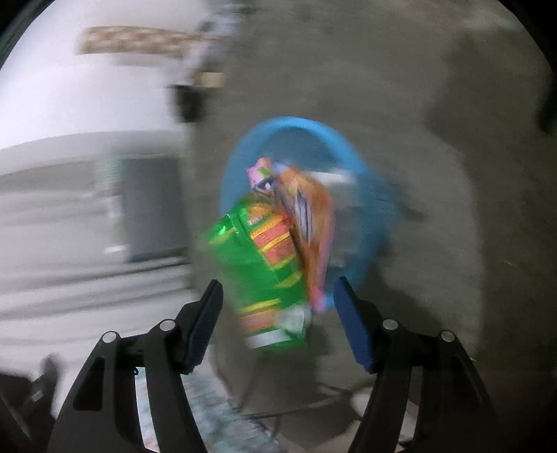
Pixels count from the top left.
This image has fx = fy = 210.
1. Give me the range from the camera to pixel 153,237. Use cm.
100.9 centimeters
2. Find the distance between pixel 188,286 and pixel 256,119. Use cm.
112.7 centimeters
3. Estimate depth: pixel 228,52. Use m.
0.697 meters
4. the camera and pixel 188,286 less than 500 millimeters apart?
no
